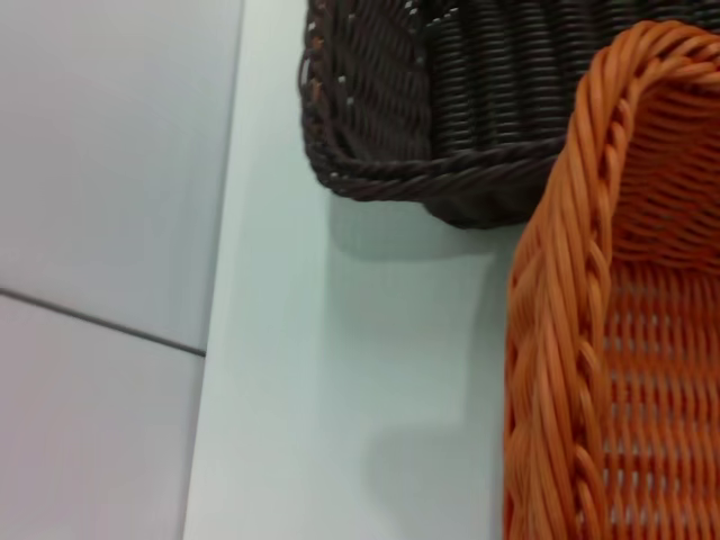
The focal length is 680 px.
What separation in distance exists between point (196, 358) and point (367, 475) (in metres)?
0.142

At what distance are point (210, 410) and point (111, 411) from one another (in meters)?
0.059

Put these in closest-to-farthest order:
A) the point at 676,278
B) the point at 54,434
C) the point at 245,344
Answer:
the point at 676,278 < the point at 54,434 < the point at 245,344

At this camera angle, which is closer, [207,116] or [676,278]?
[676,278]

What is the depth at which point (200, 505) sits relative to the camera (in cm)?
39.7

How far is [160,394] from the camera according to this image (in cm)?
41.0

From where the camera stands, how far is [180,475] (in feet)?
1.357

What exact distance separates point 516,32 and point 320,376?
217 mm

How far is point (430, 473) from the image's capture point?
33.9 centimetres

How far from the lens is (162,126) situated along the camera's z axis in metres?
0.436

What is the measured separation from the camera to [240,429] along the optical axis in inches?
15.75

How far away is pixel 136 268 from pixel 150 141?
8.1 centimetres

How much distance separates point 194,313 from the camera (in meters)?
0.438

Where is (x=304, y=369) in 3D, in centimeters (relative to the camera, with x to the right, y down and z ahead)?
(-2.8, 5.5, 39.1)

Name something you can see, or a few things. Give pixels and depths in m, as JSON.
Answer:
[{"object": "brown basket", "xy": [428, 101], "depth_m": 0.380}]

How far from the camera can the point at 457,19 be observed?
15.42 inches

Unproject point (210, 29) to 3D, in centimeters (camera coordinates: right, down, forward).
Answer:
(-10.0, -17.2, 48.7)

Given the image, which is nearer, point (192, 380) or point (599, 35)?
point (599, 35)
